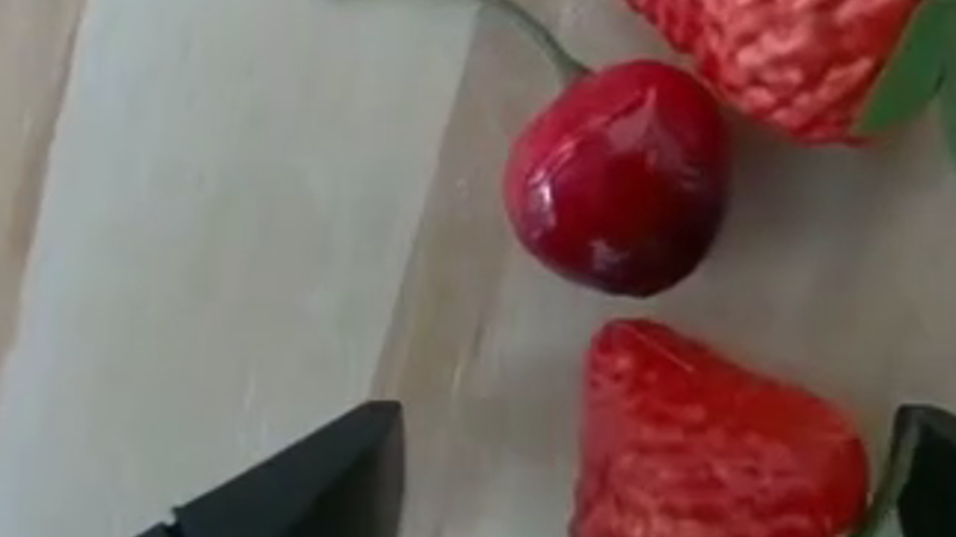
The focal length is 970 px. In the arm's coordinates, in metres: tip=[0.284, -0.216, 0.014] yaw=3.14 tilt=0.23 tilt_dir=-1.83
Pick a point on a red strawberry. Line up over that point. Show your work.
Red strawberry: pixel (711, 488)
Where the gripper would land: (652, 446)
Gap right in the image ≈ 0.003 m
Gap up in the image ≈ 0.000 m
Image right, in the arm's axes = (cos(yaw), sin(yaw)) = (cos(3.14), sin(3.14)) = (-1.000, 0.002)
Image up, in the arm's axes = (-sin(yaw), cos(yaw)) = (-0.002, -1.000)
Move = gap right × image right + gap up × image up = 0.003 × (-1.000, 0.002) + 0.000 × (-0.002, -1.000) = (-0.003, 0.000) m
Goal = tip + move = (0.284, -0.216) + (-0.003, 0.000) = (0.281, -0.216) m
Length of the move = √((-0.003)² + 0.000²) = 0.003 m
Lined up before the move (within 0.02 m)? 0.003 < 0.02, so yes
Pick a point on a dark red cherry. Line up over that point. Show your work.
Dark red cherry: pixel (619, 179)
Where the gripper would land: (652, 446)
Gap right in the image ≈ -0.005 m
Gap up in the image ≈ 0.030 m
Image right, in the arm's axes = (cos(yaw), sin(yaw)) = (cos(3.14), sin(3.14)) = (-1.000, 0.002)
Image up, in the arm's axes = (-sin(yaw), cos(yaw)) = (-0.002, -1.000)
Move = gap right × image right + gap up × image up = -0.005 × (-1.000, 0.002) + 0.030 × (-0.002, -1.000) = (0.005, -0.030) m
Goal = tip + move = (0.284, -0.216) + (0.005, -0.030) = (0.289, -0.246) m
Length of the move = √(0.005² + (-0.030)²) = 0.030 m
Lined up before the move (within 0.02 m)? 0.030 ≥ 0.02, so no
